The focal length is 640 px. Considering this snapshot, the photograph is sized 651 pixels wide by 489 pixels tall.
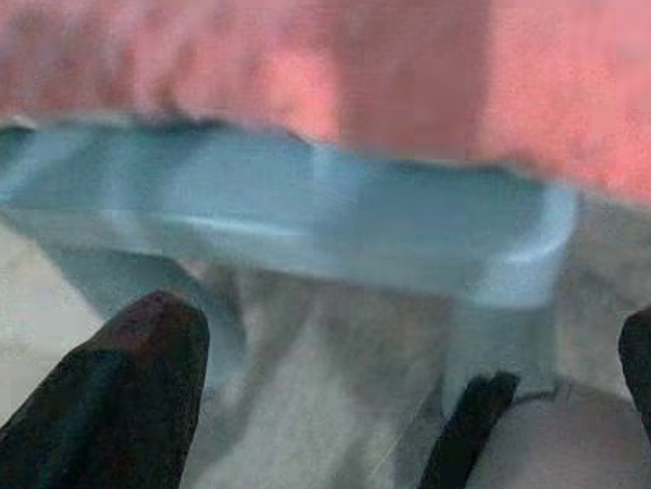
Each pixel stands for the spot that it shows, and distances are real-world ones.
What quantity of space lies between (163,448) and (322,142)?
0.610 feet

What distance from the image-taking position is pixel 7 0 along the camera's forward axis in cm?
26.1

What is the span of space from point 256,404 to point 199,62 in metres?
0.387

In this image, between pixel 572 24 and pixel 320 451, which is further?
pixel 320 451

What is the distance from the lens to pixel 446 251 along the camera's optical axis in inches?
10.12

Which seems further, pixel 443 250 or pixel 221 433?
pixel 221 433

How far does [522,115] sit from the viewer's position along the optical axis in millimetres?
218

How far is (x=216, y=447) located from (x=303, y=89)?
0.405 m

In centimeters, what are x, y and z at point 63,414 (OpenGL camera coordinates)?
(-2.7, -1.7, -6.6)

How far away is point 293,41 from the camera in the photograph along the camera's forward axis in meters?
0.231

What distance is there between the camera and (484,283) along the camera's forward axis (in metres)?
0.263

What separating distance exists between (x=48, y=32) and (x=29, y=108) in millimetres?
37

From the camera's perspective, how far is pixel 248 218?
0.937 feet

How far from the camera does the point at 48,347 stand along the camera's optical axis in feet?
2.137

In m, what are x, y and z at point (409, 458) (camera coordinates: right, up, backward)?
(0.069, -0.177, -0.517)

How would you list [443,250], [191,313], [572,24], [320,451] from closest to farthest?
[191,313] < [572,24] < [443,250] < [320,451]

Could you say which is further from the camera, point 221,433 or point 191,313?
point 221,433

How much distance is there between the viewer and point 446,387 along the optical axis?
1.545 feet

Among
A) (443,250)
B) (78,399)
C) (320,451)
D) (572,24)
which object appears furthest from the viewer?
(320,451)

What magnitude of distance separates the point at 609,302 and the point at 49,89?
0.472 metres

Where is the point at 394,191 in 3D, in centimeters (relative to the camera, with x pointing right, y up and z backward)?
(2.9, 2.2, -26.6)

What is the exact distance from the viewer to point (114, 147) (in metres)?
0.306

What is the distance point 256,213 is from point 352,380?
1.010ft
